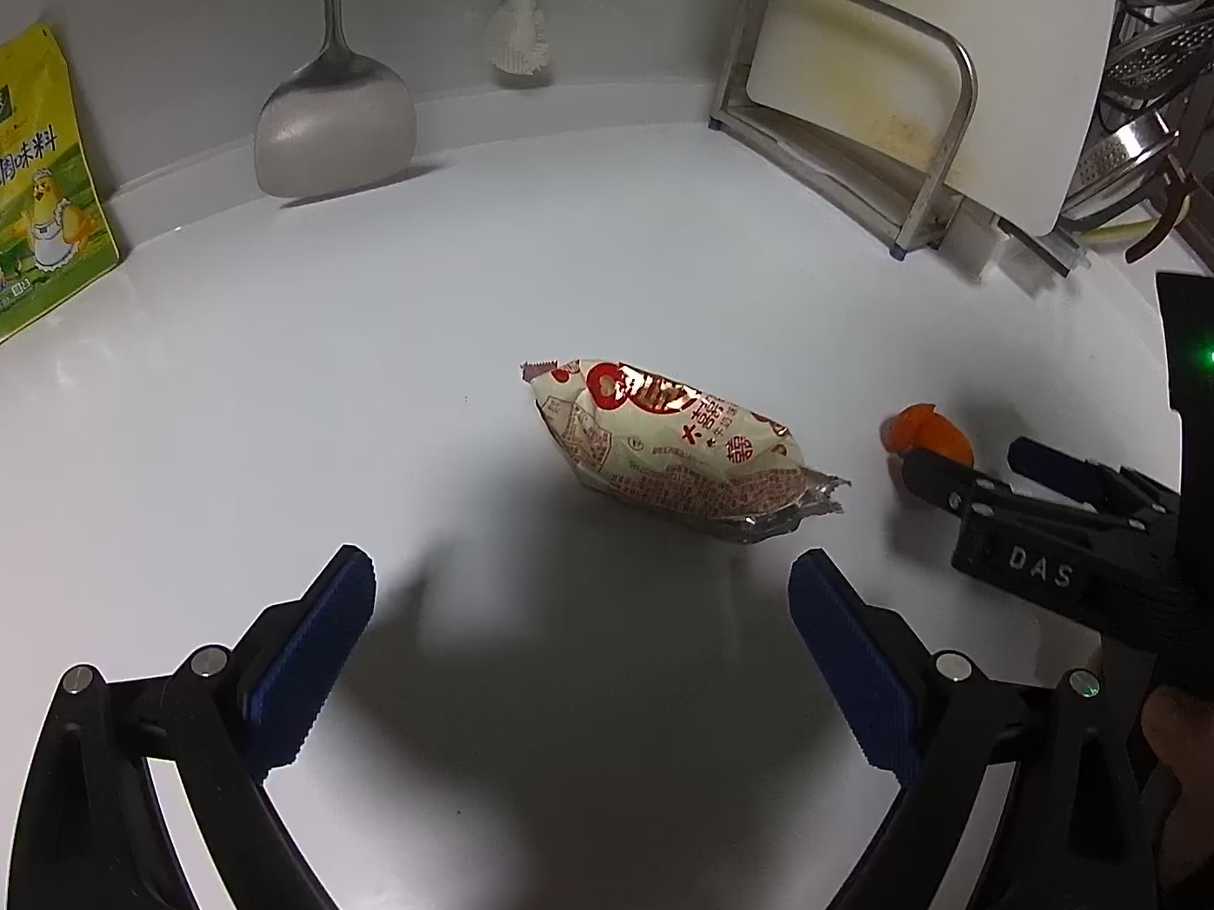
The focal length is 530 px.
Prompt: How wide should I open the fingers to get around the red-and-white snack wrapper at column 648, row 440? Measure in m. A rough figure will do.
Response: 0.04

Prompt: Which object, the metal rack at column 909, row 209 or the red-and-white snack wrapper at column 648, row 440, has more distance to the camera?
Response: metal rack

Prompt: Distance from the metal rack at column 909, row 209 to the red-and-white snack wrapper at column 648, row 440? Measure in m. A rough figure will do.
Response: 0.30

